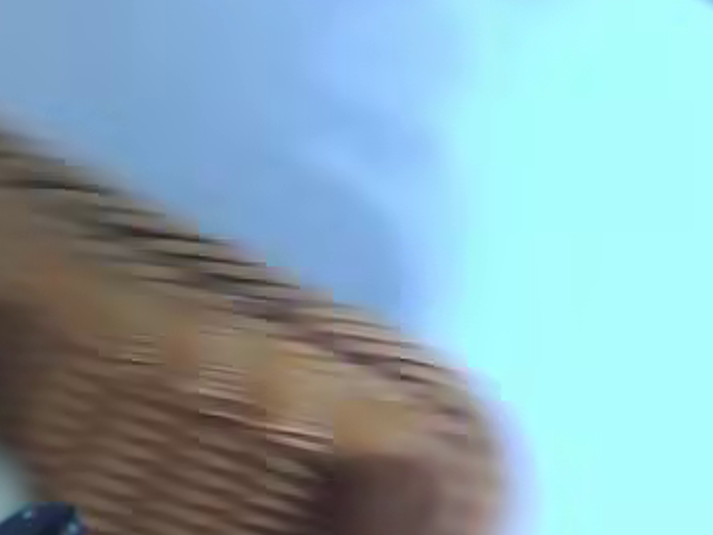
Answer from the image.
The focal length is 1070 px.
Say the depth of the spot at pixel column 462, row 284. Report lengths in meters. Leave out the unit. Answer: 0.314
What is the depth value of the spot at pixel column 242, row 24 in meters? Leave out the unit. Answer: 0.326
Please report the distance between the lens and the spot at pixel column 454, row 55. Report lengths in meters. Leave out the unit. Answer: 0.323
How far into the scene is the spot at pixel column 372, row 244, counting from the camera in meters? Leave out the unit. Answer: 0.316
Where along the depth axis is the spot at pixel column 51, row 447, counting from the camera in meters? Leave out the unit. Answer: 0.299
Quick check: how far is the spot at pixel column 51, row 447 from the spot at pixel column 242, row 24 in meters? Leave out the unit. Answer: 0.132
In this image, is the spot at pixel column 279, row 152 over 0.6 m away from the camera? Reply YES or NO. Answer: NO.
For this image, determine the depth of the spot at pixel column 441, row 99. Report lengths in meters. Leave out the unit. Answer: 0.322
